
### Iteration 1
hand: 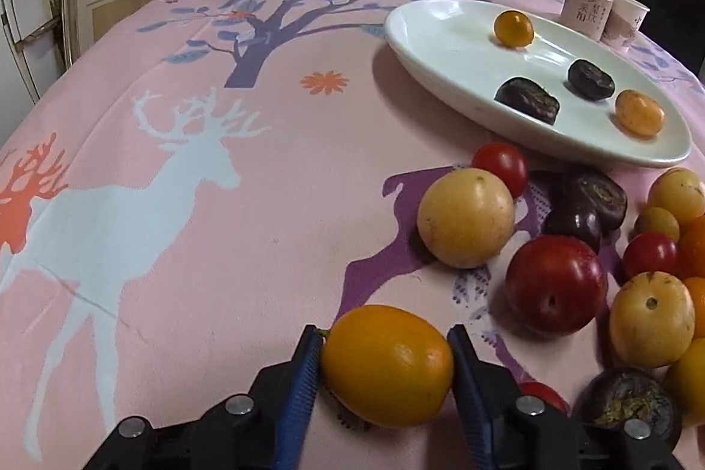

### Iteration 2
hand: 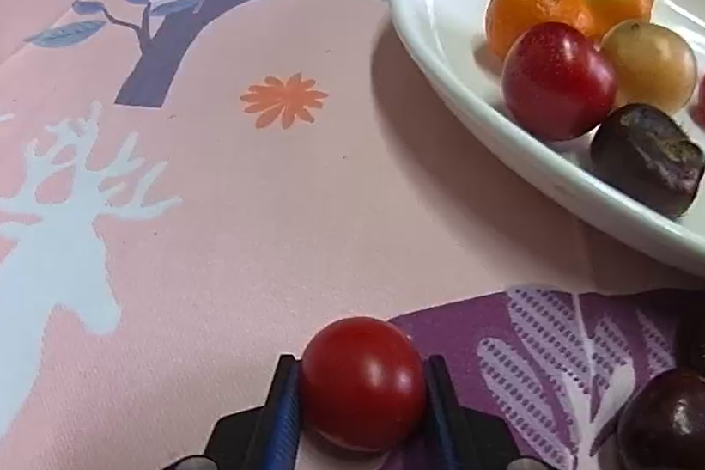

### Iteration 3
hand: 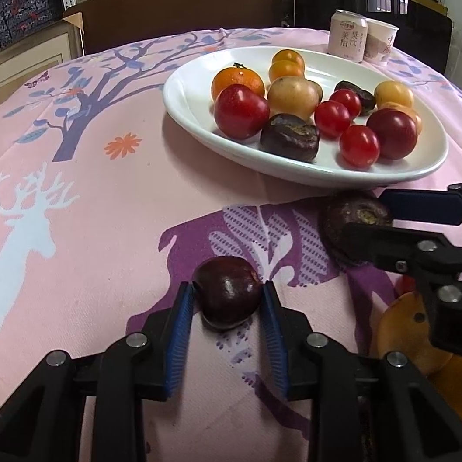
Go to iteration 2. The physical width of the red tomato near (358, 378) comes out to 26 mm.
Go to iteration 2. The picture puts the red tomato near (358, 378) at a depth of 106 mm.
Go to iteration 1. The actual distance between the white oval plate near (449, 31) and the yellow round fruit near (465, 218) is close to 243 mm.
